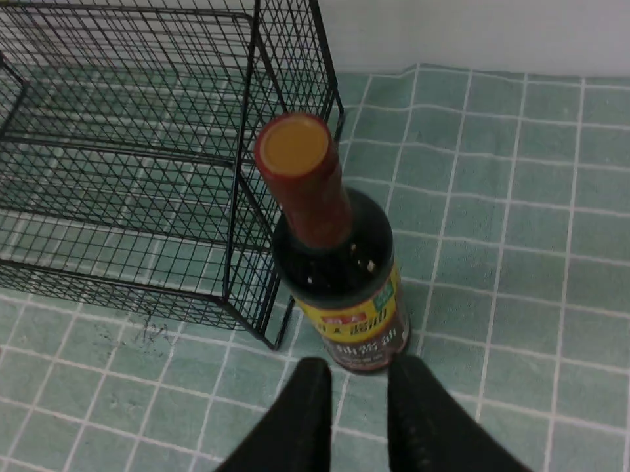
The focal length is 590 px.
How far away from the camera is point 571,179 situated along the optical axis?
1.558 ft

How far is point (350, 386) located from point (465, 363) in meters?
0.085

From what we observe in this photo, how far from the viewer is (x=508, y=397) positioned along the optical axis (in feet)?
1.343

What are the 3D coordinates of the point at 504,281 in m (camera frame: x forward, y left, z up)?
(0.448, -0.144, -0.035)

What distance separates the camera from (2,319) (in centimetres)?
53.5

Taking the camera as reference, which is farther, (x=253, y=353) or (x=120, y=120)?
(x=120, y=120)

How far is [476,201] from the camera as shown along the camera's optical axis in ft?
1.587

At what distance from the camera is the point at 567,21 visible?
1.528ft

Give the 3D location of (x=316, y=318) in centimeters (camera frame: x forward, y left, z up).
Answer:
(32.0, -0.1, -4.4)

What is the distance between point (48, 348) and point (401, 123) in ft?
1.179

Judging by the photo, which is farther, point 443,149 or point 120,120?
point 120,120

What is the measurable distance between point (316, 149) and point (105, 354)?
0.347m

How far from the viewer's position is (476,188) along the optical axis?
1.604ft

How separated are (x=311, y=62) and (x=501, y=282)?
0.250 m

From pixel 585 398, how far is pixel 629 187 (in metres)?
0.174

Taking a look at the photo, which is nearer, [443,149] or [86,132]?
[443,149]

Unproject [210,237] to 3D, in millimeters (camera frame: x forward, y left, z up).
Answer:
(518, 90, -1)

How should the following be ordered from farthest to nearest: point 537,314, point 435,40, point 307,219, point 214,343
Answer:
1. point 435,40
2. point 214,343
3. point 537,314
4. point 307,219

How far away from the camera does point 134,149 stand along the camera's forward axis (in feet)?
1.937

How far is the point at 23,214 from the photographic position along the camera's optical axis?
0.583 m

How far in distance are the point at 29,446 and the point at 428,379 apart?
0.464 m

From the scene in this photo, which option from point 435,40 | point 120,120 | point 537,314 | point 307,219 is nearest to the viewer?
point 307,219

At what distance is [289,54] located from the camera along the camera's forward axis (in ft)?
1.746
